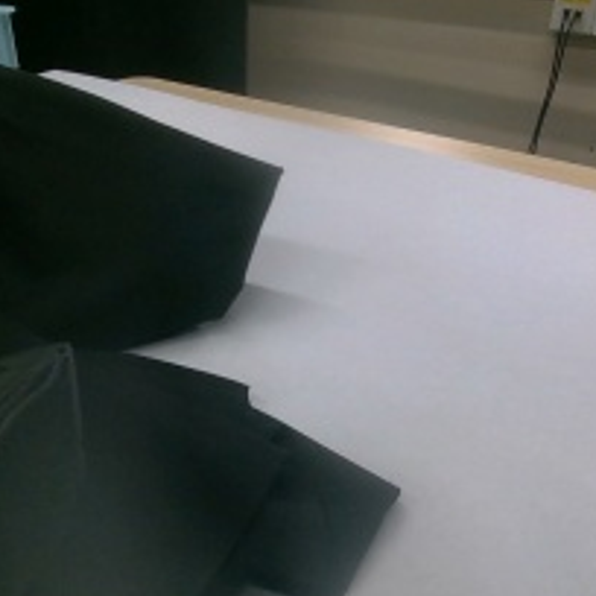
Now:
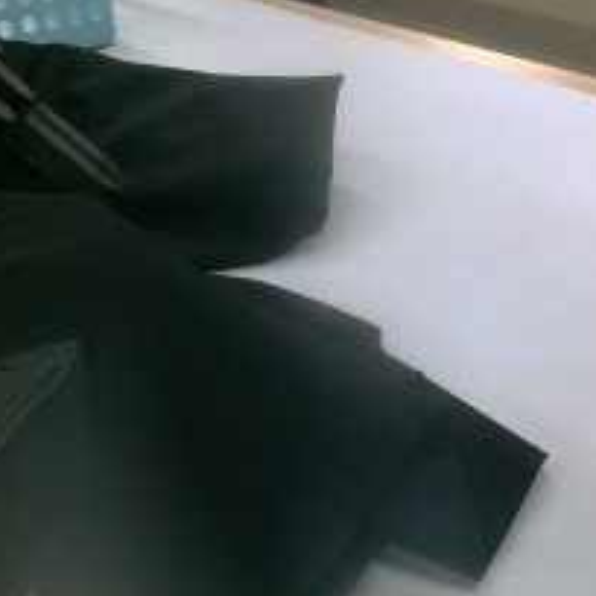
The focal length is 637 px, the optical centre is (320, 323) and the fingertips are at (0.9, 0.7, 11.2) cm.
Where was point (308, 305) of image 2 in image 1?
[175, 371]
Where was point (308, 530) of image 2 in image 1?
[169, 577]
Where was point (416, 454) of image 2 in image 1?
[277, 498]
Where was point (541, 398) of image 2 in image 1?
[402, 438]
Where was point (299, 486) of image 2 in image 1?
[163, 537]
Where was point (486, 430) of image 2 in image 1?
[342, 472]
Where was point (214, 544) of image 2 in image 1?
out of view
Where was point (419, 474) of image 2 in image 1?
[279, 517]
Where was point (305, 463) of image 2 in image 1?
[169, 515]
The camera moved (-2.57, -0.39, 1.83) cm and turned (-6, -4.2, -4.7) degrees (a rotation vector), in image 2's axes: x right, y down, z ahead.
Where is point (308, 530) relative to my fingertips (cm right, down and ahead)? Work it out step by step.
Match in image 1: (169, 577)
Lens distortion: small
With the camera's turn undone = (169, 577) rotated by (6, 4.2, 4.7) degrees = (205, 489)
Shift in x = 205 - 308 = -103 px
Pixels from centre = 205 - 320 = -115 px
Depth = (focal length * move right - pixels from centre * move ahead) / shift = (637 * (-2.57) - (-115) * 1.83) / (-103) = (-1637.09 - (-210.45)) / (-103) = -1426.64 / (-103) = 13.9 cm
Right of the camera = (x - centre x) * depth / focal length = (308 - 320) * 13.9 / 637 = -0.3 cm
Down from the camera = (y - centre y) * depth / focal length = (530 - 323) * 13.9 / 637 = 4.5 cm
From the fingertips = (right, down, depth) - fingertips = (-0.3, 4.5, 13.9) - (0.9, 0.7, 11.2) = (-1.2, 3.8, 2.7) cm
If I closed now, would that point be between the fingertips? no
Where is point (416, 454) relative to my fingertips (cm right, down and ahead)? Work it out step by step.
Match in image 1: (277, 498)
Lens distortion: small
With the camera's turn undone = (277, 498) rotated by (6, 4.2, 4.7) degrees = (313, 426)
Shift in x = 313 - 416 = -103 px
Pixels from centre = 313 - 320 = -7 px
Depth = (focal length * move right - pixels from centre * move ahead) / shift = (637 * (-2.57) - (-7) * 1.83) / (-103) = (-1637.09 - (-12.81)) / (-103) = -1624.28 / (-103) = 15.8 cm
Right of the camera = (x - centre x) * depth / focal length = (416 - 320) * 15.8 / 637 = 2.4 cm
Down from the camera = (y - centre y) * depth / focal length = (454 - 323) * 15.8 / 637 = 3.2 cm
From the fingertips = (right, down, depth) - fingertips = (2.4, 3.2, 15.8) - (0.9, 0.7, 11.2) = (1.5, 2.5, 4.6) cm
If I closed now, would that point be between the fingertips? no
